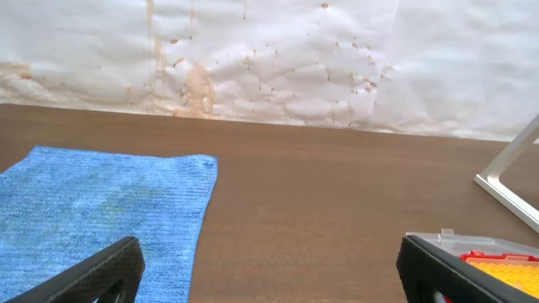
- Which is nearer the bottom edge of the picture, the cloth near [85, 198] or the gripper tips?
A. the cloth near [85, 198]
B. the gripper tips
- B
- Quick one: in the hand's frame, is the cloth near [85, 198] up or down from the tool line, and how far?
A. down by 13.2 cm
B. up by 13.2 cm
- A
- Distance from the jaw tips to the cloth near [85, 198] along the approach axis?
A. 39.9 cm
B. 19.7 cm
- B
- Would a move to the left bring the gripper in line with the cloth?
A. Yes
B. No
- A
